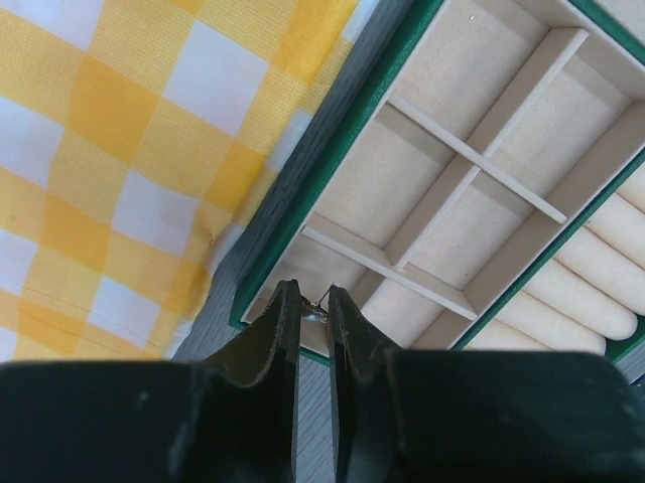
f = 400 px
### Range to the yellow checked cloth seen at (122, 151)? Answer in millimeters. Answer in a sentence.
Relative to the camera, the yellow checked cloth seen at (122, 151) sits at a depth of 130mm.

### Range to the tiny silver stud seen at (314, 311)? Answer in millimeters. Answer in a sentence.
Relative to the camera, the tiny silver stud seen at (314, 311) sits at a depth of 168mm.

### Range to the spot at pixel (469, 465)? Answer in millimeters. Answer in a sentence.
Relative to the camera, the spot at pixel (469, 465) sits at a depth of 29mm.

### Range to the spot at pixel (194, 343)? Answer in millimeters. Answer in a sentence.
Relative to the camera, the spot at pixel (194, 343) sits at a depth of 185mm.

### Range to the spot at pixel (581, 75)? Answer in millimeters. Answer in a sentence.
Relative to the camera, the spot at pixel (581, 75) sits at a depth of 131mm.

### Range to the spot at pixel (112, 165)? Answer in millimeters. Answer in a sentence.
Relative to the camera, the spot at pixel (112, 165) sits at a depth of 132mm.

